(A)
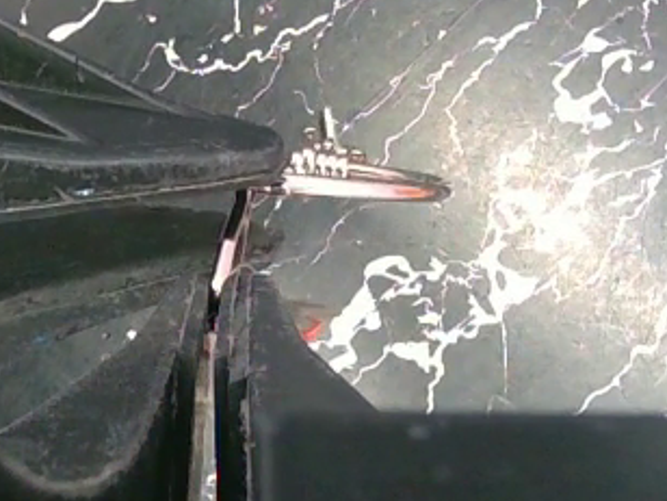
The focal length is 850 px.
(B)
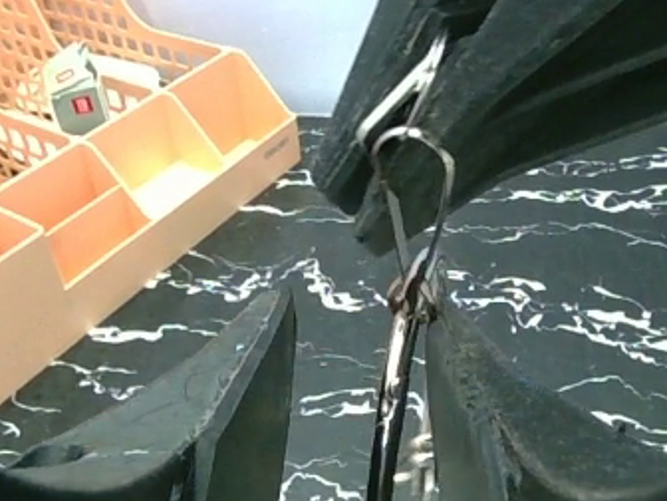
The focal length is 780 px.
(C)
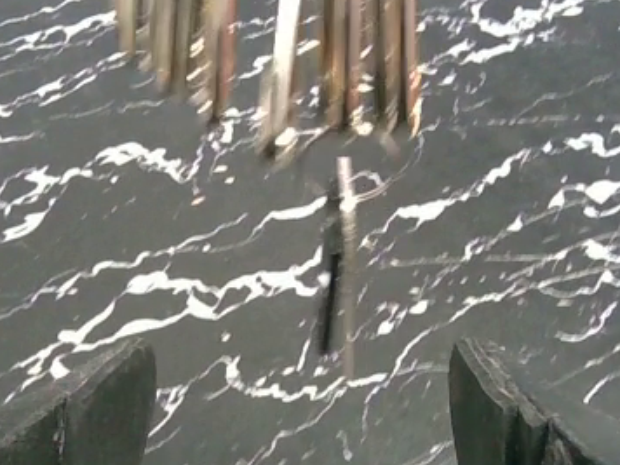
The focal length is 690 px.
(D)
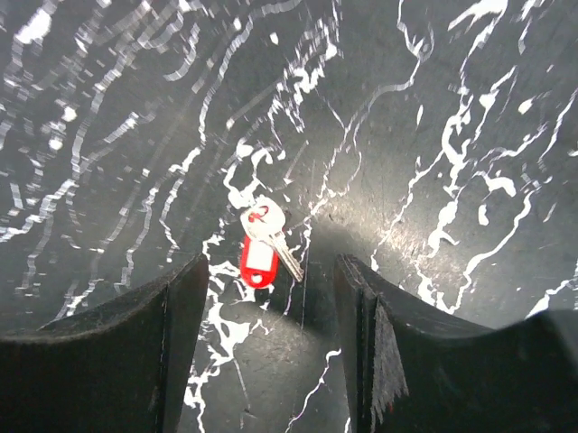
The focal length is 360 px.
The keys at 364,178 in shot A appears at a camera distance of 184 millimeters.
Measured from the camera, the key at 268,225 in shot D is 216 millimeters away.
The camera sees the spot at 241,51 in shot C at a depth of 507 millimeters.
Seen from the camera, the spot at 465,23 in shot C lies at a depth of 522 millimeters.
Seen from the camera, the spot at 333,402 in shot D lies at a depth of 206 millimeters.
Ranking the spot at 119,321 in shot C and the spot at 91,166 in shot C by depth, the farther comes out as the spot at 91,166 in shot C.
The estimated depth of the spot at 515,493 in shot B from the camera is 63 millimeters.
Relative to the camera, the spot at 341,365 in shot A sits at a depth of 391 millimeters.
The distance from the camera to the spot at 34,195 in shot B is 521 millimeters.
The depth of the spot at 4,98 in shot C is 482 millimeters.
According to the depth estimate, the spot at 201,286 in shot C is 371 millimeters from the camera.
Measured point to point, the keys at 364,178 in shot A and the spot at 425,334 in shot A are 214 millimeters apart.
